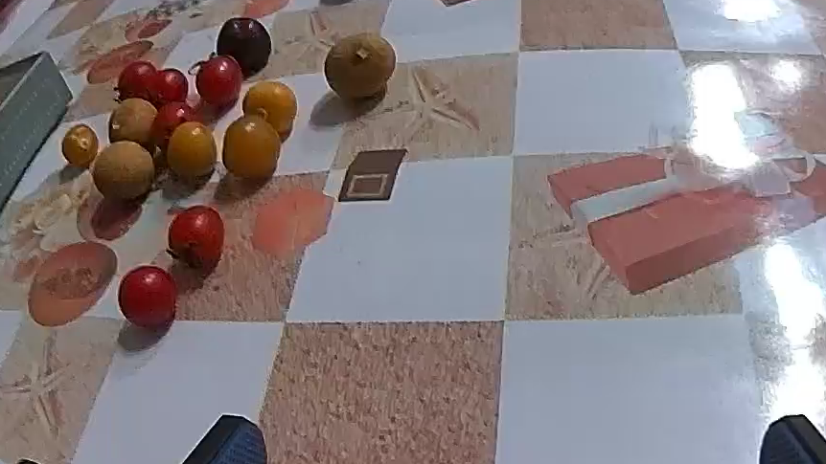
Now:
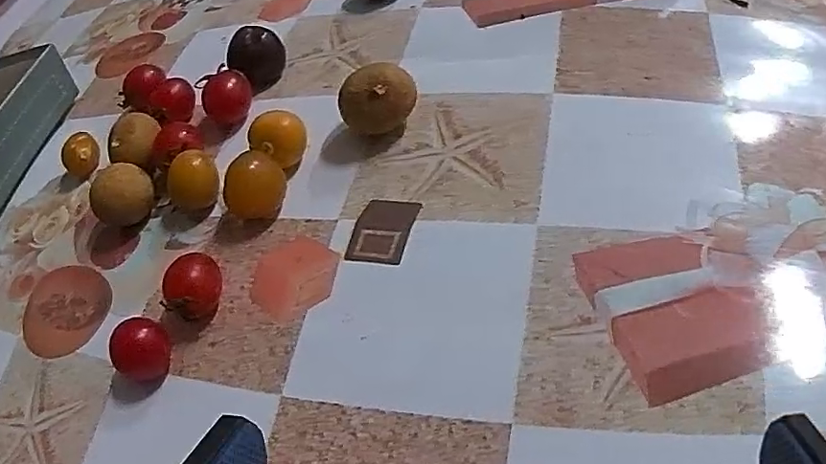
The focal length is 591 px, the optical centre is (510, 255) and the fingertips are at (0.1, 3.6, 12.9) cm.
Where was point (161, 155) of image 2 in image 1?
[160, 133]
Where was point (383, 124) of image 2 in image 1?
[367, 86]
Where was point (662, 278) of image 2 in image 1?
[631, 189]
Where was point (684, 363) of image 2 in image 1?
[659, 255]
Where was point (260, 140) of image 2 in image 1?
[254, 106]
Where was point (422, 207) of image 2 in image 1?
[406, 151]
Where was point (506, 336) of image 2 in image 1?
[492, 248]
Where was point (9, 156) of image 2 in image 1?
[9, 154]
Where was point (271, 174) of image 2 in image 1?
[267, 135]
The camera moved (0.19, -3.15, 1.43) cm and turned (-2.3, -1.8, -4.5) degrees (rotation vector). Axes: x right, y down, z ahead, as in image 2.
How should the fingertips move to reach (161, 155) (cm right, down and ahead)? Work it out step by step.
In image 1: (160, 133)
Lens distortion: too large to triangulate
Estimated depth: about 19.6 cm
Right of the camera: about -13.4 cm
Down from the camera: about -3.9 cm
Offset = (right, down, depth) - fingertips = (-13.4, -3.9, 19.6) - (0.1, 3.6, 12.9) = (-13.5, -7.5, 6.7) cm
Between the fingers? no
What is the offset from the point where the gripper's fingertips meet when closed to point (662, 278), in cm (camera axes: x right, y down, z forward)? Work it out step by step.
In image 1: (631, 189)
Lens distortion: small
With the camera's turn undone = (631, 189) rotated by (2.3, 1.8, 4.5) degrees = (657, 175)
Parallax in y = 175 - 278 = -103 px
Pixels from centre = 175 - 255 = -80 px
Depth = (focal length * move down - pixels from centre * move ahead) / parallax = (591 * (-3.15) - (-80) * 1.43) / (-103) = (-1861.65 - (-114.4)) / (-103) = -1747.25 / (-103) = 17.0 cm
Right of the camera = (x - centre x) * depth / focal length = (662 - 510) * 17.0 / 591 = 4.4 cm
Down from the camera = (y - centre y) * depth / focal length = (278 - 255) * 17.0 / 591 = 0.7 cm
Offset = (right, down, depth) - fingertips = (4.4, 0.7, 17.0) - (0.1, 3.6, 12.9) = (4.3, -2.9, 4.1) cm
Between the fingers? no
